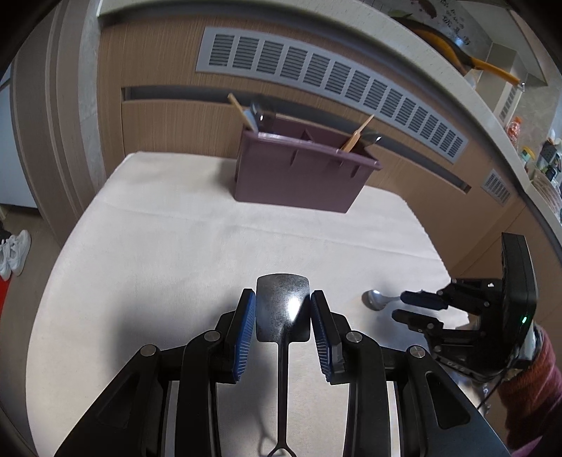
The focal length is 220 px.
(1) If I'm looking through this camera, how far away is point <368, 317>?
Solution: 22.0cm.
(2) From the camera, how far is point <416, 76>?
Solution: 25.0cm.
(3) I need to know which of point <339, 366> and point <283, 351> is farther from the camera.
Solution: Point <283, 351>.
